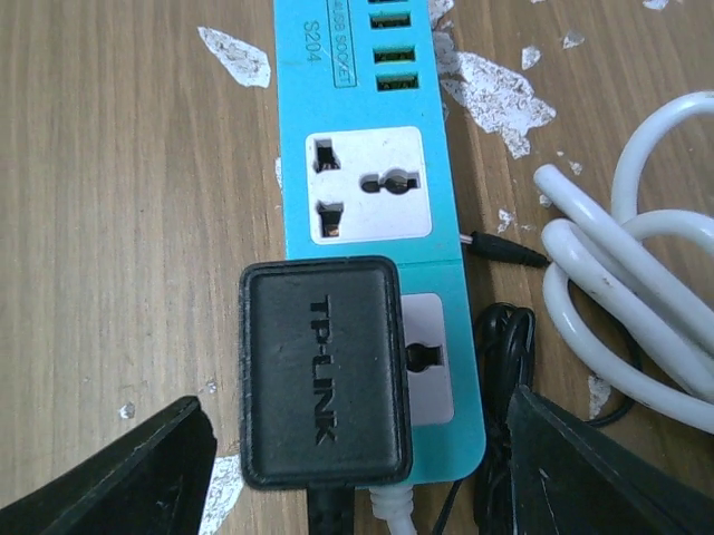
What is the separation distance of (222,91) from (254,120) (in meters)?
0.018

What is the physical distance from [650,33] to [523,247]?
106mm

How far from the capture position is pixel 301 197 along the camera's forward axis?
0.123 metres

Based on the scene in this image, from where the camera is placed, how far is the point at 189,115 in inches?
6.35

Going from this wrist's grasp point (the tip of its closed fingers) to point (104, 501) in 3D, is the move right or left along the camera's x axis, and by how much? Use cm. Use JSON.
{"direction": "left", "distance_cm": 3.4}

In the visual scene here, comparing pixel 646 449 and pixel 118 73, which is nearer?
pixel 646 449

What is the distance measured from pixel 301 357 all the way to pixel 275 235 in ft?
0.297

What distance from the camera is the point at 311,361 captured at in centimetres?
6.7

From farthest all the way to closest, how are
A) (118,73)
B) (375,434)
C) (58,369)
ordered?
(118,73) → (58,369) → (375,434)

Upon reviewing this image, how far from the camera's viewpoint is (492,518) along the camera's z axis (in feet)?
0.394

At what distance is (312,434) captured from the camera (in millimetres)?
65

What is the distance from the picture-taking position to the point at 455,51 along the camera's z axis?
167 millimetres

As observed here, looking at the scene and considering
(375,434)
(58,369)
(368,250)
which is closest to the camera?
(375,434)

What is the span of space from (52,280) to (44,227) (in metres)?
0.020

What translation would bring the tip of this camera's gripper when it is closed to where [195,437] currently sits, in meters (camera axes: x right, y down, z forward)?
(-0.032, 0.000, -0.011)

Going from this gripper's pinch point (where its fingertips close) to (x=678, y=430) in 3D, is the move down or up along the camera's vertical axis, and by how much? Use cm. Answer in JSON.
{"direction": "down", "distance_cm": 1.9}

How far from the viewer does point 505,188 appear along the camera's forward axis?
15.6cm

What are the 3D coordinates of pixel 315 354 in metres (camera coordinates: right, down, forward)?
(-0.007, 0.013, 0.067)

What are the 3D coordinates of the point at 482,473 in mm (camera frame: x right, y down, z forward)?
(35, 58, 124)

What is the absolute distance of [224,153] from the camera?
15.8 centimetres

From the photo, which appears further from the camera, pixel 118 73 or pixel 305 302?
pixel 118 73

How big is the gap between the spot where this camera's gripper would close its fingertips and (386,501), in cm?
4.0

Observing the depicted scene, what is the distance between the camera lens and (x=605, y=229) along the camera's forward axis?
0.383 feet

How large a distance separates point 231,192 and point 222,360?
0.193 ft

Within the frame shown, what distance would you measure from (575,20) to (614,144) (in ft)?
0.177

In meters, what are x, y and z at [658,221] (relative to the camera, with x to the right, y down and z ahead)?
(0.081, -0.013, 0.117)

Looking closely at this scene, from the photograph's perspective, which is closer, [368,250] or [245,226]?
[368,250]
